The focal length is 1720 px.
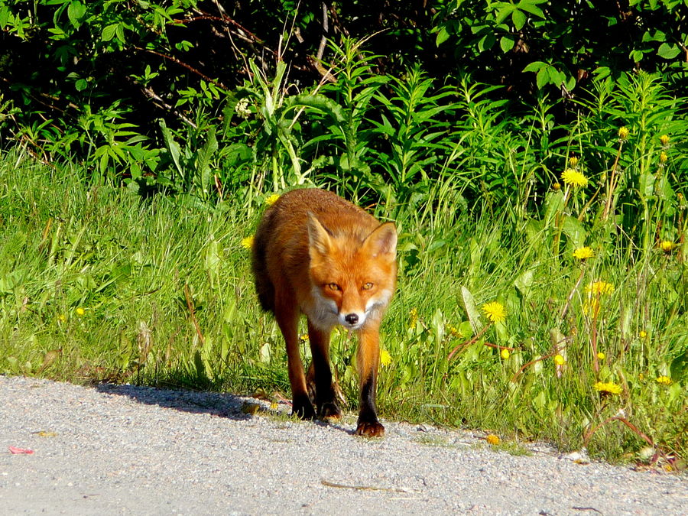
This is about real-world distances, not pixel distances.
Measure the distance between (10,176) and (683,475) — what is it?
1183cm

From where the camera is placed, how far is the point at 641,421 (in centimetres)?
905

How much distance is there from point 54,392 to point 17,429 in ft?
7.12

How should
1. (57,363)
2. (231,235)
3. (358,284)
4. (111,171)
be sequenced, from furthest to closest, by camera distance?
(111,171), (231,235), (57,363), (358,284)

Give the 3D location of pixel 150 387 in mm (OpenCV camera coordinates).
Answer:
(-1365, 914, 12164)

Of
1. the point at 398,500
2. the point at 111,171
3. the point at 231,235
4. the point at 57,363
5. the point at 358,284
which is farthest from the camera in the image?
the point at 111,171

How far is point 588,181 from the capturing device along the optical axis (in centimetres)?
1659

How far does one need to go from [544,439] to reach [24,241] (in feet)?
26.2

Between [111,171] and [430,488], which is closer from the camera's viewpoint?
[430,488]

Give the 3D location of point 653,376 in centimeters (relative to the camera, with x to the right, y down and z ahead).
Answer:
(181, 69, 1005)

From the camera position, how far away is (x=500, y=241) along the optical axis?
15617mm

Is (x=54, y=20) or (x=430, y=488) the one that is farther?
(x=54, y=20)

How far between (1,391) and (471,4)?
761cm

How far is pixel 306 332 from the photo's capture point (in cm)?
1385

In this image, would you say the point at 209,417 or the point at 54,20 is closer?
the point at 209,417

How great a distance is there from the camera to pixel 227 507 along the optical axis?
661cm

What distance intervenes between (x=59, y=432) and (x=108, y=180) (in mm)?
10528

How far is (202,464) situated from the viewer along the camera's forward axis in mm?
7801

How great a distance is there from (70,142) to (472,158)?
5685 mm

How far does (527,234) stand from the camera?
14.6 metres

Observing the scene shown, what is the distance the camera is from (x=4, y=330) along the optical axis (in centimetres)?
1339

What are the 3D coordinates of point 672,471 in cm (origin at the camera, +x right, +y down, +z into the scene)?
(159, 103, 834)

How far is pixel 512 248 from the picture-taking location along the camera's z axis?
580 inches
